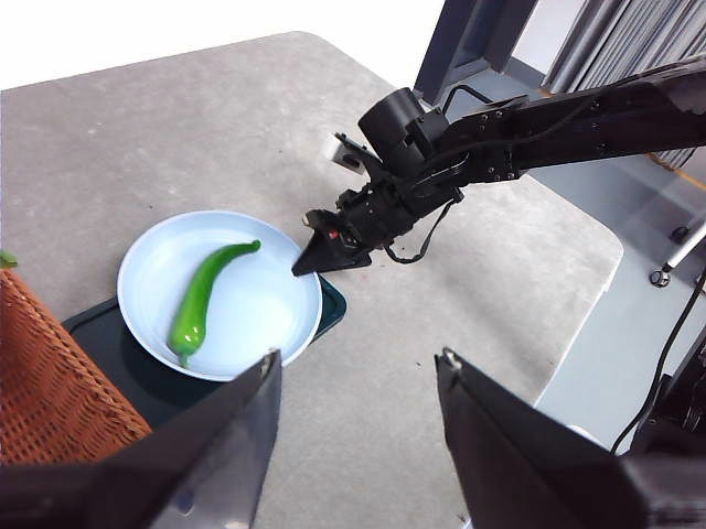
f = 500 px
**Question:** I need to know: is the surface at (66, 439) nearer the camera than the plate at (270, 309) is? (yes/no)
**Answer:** yes

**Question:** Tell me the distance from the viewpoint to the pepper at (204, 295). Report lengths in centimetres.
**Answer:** The depth is 52.6 cm.

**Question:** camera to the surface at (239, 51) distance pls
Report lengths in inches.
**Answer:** Around 36.5 in.

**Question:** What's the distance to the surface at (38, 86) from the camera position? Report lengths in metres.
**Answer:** 0.696 m from the camera.

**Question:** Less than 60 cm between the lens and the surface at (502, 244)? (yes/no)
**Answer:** no

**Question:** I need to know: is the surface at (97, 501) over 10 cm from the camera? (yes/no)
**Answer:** no

